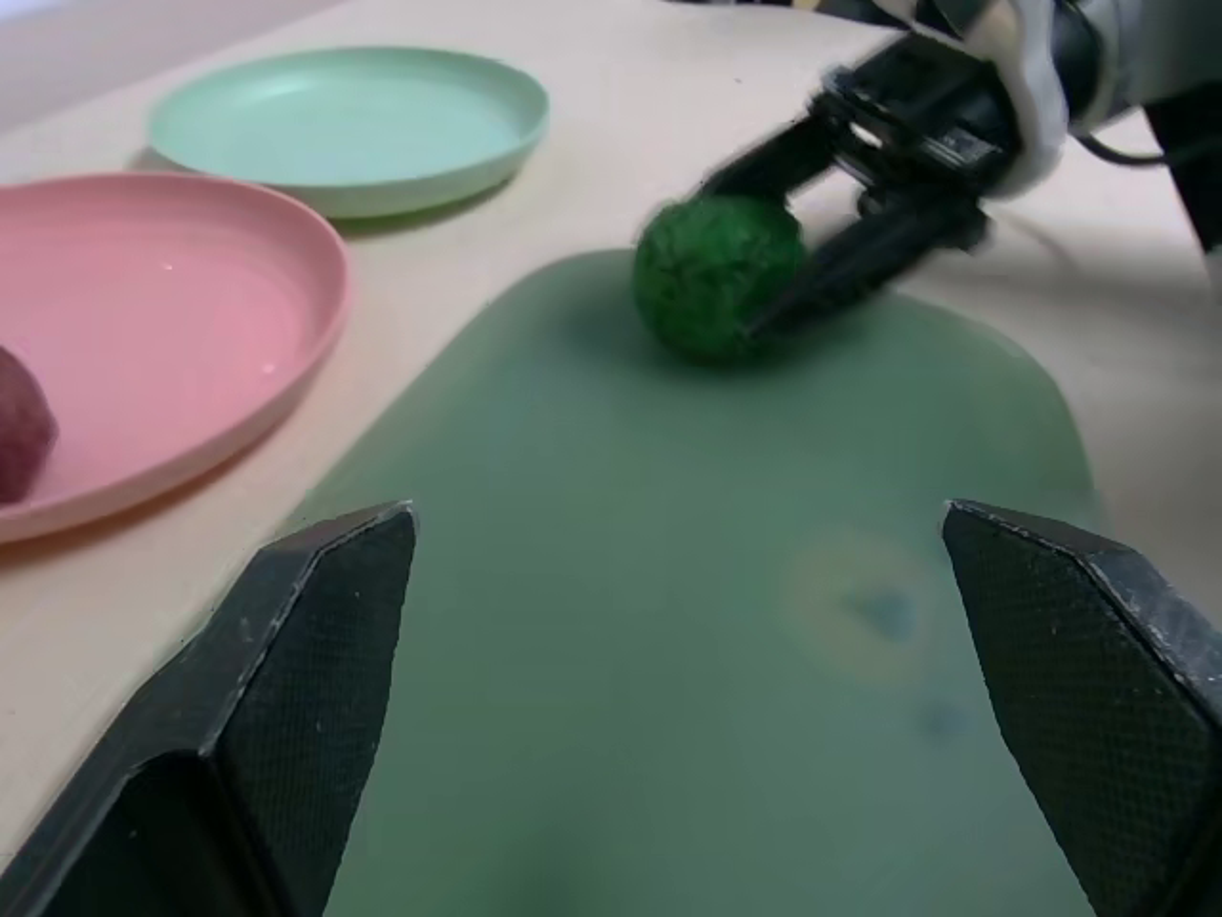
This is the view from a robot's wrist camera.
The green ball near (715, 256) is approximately 46 mm in width.
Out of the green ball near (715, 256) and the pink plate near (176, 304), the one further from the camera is the pink plate.
